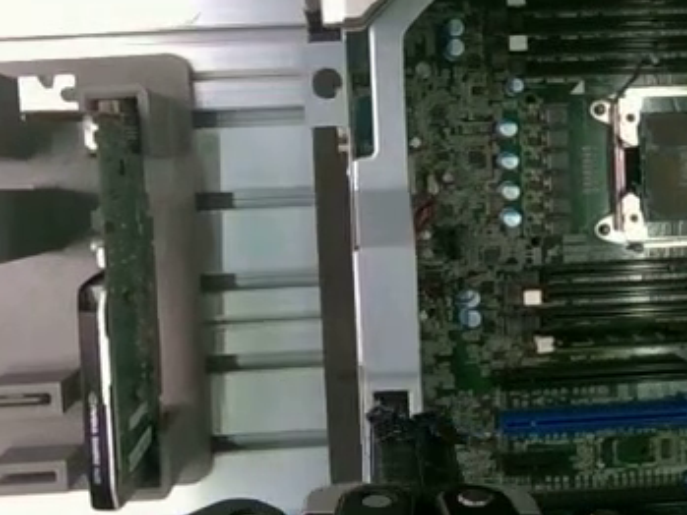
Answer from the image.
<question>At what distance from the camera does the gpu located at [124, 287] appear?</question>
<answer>31.6 cm</answer>
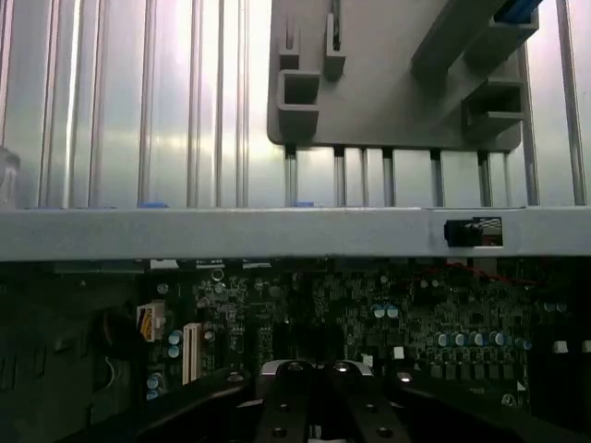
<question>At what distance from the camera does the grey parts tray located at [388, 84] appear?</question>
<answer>29.9 cm</answer>
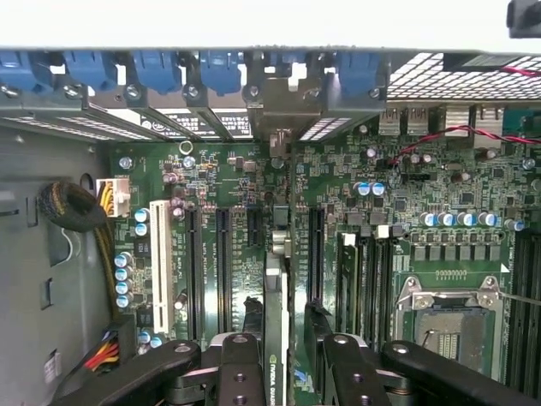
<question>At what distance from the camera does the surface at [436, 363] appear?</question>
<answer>9.2 cm</answer>
